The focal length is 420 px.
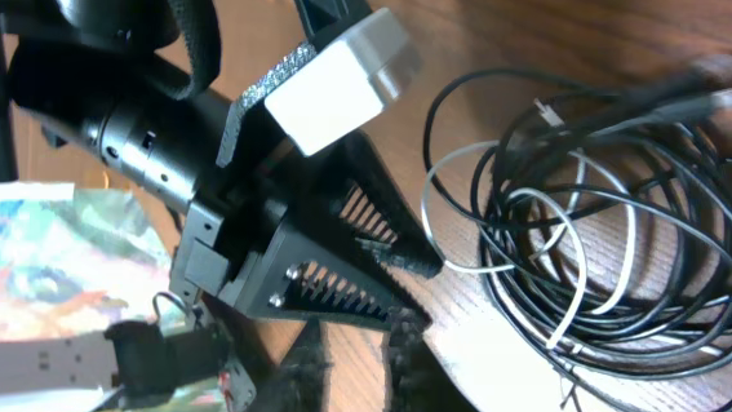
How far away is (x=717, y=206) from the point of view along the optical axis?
7.77 inches

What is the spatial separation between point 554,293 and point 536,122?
0.333 ft

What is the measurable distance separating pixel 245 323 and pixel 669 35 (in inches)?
19.39

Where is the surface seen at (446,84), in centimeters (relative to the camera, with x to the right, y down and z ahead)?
(5.7, -8.7, 30.4)

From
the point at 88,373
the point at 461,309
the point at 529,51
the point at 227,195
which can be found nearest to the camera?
the point at 227,195

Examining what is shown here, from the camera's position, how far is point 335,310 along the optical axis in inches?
7.14

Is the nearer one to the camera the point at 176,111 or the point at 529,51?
the point at 176,111

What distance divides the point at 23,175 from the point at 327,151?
0.896 meters

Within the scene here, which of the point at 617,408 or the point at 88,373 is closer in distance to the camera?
the point at 617,408

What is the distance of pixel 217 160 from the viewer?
161 mm

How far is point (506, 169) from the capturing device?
0.850 ft

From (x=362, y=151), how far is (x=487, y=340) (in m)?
0.167

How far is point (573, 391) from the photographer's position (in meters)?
0.244

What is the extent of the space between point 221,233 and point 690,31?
0.232 metres

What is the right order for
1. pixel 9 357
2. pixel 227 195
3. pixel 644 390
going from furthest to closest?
pixel 9 357, pixel 644 390, pixel 227 195

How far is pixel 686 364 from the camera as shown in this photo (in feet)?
0.679

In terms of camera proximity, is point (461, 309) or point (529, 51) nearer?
point (529, 51)

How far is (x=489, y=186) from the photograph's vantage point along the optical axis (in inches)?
10.95

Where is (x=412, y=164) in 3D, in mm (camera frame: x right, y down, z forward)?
(36, -32, 327)

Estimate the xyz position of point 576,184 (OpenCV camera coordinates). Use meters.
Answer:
(0.118, -0.012, 0.239)

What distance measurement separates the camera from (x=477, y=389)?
0.948 ft

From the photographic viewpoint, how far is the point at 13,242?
32.90 inches

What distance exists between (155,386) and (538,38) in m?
0.483
